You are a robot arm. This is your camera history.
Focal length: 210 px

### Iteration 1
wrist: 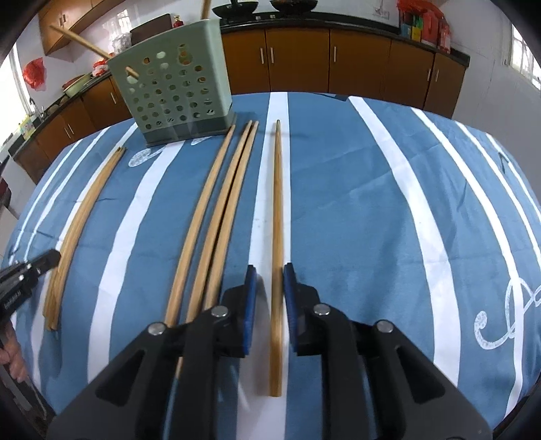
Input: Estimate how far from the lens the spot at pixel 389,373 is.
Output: about 4.3 cm

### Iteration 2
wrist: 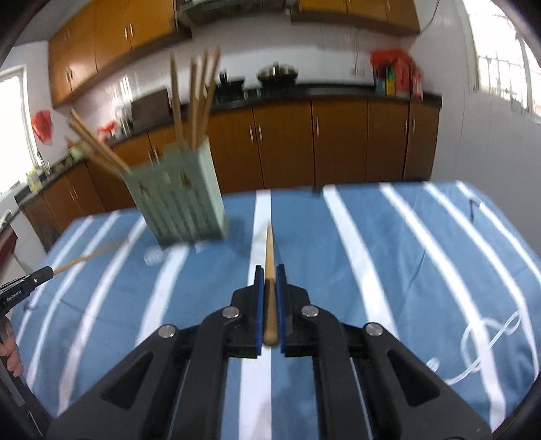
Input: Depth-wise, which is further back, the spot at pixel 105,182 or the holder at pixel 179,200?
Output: the spot at pixel 105,182
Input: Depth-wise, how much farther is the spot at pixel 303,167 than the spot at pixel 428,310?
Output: about 127.1 cm
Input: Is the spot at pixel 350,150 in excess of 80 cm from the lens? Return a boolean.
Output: true
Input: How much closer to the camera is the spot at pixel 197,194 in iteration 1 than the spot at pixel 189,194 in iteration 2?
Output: 9.0 cm
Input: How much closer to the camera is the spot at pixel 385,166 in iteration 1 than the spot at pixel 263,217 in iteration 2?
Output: 17.2 cm
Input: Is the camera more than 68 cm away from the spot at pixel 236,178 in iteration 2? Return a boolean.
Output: true
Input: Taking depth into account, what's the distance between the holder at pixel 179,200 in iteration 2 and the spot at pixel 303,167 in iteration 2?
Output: about 127.4 cm
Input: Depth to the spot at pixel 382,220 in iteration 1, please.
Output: about 14.6 cm
